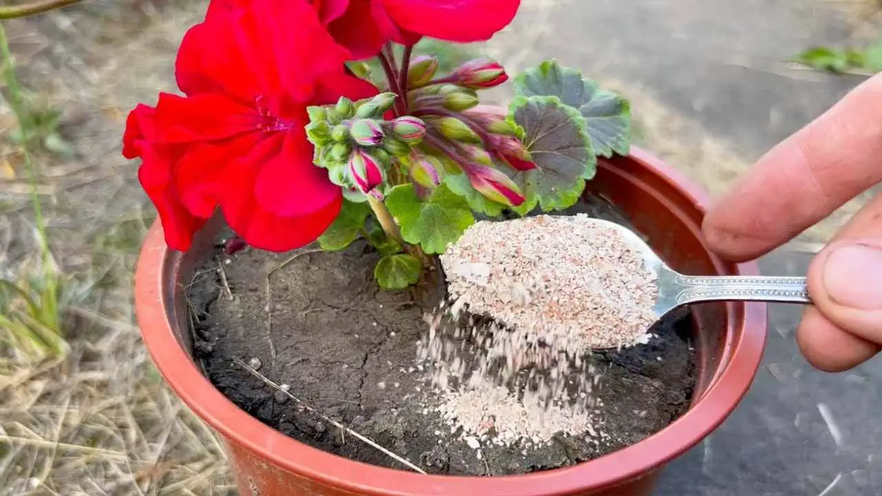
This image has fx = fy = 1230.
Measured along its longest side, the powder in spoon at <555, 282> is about 58mm.
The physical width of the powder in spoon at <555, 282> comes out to 34mm.
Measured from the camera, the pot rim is 284mm away.
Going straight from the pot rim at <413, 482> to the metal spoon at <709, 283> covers 100mm.
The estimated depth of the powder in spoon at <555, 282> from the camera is 325mm.
